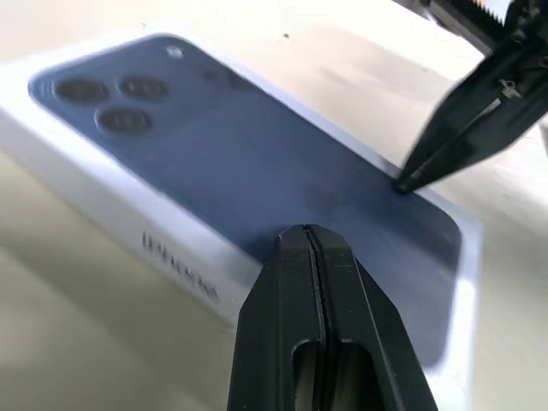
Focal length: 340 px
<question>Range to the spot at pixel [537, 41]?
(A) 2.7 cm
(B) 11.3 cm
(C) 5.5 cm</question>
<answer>B</answer>
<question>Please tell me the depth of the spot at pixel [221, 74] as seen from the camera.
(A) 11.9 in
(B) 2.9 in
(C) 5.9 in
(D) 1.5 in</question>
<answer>C</answer>
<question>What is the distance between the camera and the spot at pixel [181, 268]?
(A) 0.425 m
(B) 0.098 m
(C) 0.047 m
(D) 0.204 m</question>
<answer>B</answer>
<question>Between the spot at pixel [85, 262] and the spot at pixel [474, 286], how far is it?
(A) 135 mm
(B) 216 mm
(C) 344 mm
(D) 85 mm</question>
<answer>A</answer>
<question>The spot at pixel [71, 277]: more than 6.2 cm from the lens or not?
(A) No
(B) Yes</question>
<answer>B</answer>
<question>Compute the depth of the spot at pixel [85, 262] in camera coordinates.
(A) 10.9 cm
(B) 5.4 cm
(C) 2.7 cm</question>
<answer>A</answer>
